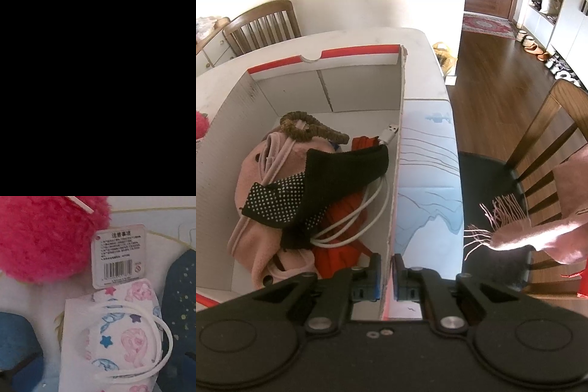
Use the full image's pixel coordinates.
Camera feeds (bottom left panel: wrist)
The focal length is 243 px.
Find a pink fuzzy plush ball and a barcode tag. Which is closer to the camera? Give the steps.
Pink fuzzy plush ball: at (44, 225), depth ≈ 13.5 cm
Barcode tag: at (118, 255), depth ≈ 17.2 cm
Compare the depths: 13.5 < 17.2
Closer to the camera: pink fuzzy plush ball
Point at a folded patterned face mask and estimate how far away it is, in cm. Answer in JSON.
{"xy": [115, 351], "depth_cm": 16.1}
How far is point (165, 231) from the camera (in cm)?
21.9
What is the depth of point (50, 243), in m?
0.14
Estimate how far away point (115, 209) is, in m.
0.23
